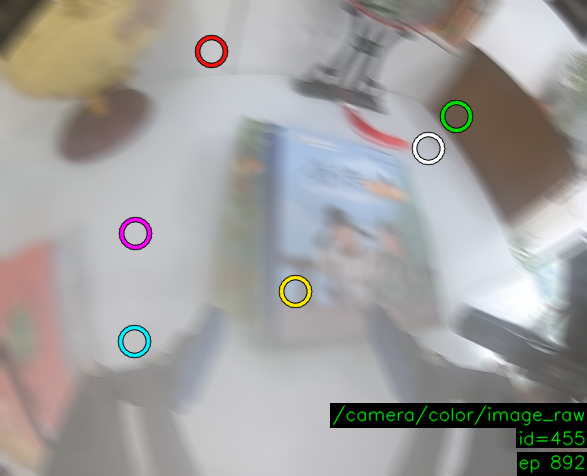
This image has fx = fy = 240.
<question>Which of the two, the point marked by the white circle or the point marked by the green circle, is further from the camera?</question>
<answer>point marked by the green circle</answer>
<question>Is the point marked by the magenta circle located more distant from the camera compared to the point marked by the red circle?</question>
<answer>No.</answer>
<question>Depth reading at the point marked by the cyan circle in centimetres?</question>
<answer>14.2</answer>
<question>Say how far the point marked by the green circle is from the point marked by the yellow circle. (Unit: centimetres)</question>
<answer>59.5</answer>
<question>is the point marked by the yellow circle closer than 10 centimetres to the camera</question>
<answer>No.</answer>
